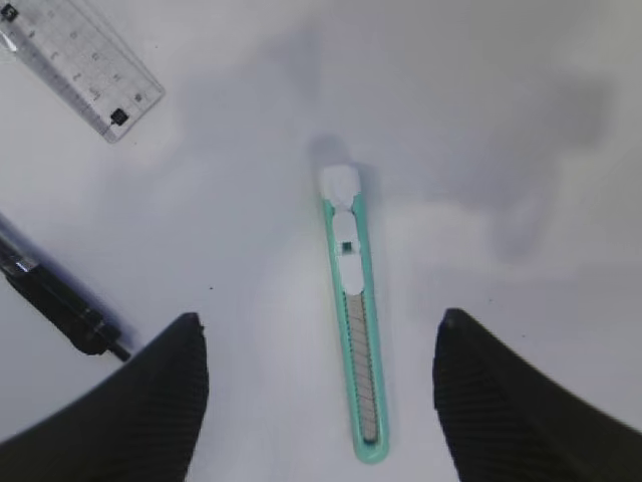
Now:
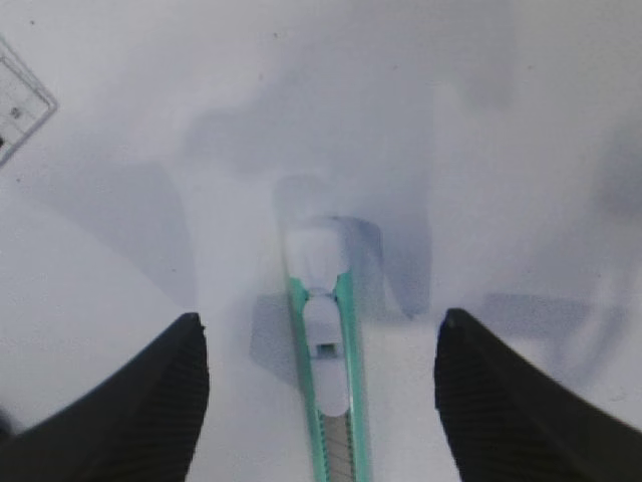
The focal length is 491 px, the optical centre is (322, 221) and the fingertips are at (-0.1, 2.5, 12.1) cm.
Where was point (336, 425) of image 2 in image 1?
[355, 301]
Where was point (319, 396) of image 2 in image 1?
[343, 280]
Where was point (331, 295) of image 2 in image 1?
[350, 210]
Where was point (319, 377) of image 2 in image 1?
[342, 267]
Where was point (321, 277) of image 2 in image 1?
[343, 198]
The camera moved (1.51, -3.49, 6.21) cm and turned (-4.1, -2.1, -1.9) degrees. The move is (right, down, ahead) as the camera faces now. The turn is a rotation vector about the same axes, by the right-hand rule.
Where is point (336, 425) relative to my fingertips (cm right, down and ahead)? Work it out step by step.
Same point in image 1: (355, 301)
Lens distortion: small
With the camera's turn undone = (355, 301) rotated by (4.1, 2.1, 1.9) degrees = (371, 267)
Parallax in y = 267 - 425 = -158 px
Pixels from centre = 267 - 221 = 46 px
Depth = (focal length · move down - pixels from centre · move ahead) / parallax = (491 · (-3.49) - 46 · 6.21) / (-158) = (-1713.59 - 285.66) / (-158) = -1999.25 / (-158) = 12.7 cm
Right of the camera = (x - centre x) · depth / focal length = (336 - 322) · 12.7 / 491 = 0.4 cm
Down from the camera = (y - centre y) · depth / focal length = (425 - 221) · 12.7 / 491 = 5.3 cm
From the fingertips = (right, down, depth) - fingertips = (0.4, 5.3, 12.7) - (-0.1, 2.5, 12.1) = (0.5, 2.8, 0.6) cm
Is that point where the fingertips would close? no
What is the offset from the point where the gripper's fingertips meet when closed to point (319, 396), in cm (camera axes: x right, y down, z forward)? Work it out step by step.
Same point in image 1: (343, 280)
Lens distortion: small
With the camera's turn undone = (343, 280) rotated by (4.1, 2.1, 1.9) degrees = (360, 246)
Parallax in y = 246 - 396 = -150 px
Pixels from centre = 246 - 221 = 25 px
Depth = (focal length · move down - pixels from centre · move ahead) / parallax = (491 · (-3.49) - 25 · 6.21) / (-150) = (-1713.59 - 155.25) / (-150) = -1868.84 / (-150) = 12.5 cm
Right of the camera = (x - centre x) · depth / focal length = (319 - 322) · 12.5 / 491 = -0.1 cm
Down from the camera = (y - centre y) · depth / focal length = (396 - 221) · 12.5 / 491 = 4.5 cm
From the fingertips = (right, down, depth) - fingertips = (-0.1, 4.5, 12.5) - (-0.1, 2.5, 12.1) = (0.0, 2.0, 0.4) cm
Is that point where the fingertips would close? maybe
